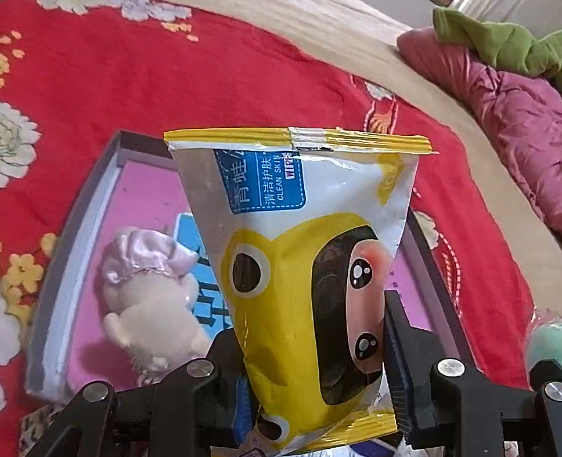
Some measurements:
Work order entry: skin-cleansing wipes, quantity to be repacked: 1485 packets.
Q: Give the depth of the point seen at <147, 254> relative to the camera.
A: Approximately 209 millimeters.
Q: Between the point seen at <147, 254> and the red flowered blanket seen at <103, 70>, how far is it?
A: It comes to 265 millimeters.
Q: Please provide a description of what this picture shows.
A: A black gripper holds a yellow and white packet with a cartoon design above a pink-lined box containing a pale plush toy, all set on red floral fabric.
Q: Next, the distance between the point at <483, 216> and the pink-lined box seen at <74, 227>.
A: roughly 526 millimeters
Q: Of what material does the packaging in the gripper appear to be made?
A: It appears to be made of thin, flexible plastic film.
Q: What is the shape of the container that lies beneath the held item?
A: The container is rectangular.
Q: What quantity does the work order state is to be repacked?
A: 1485 packets
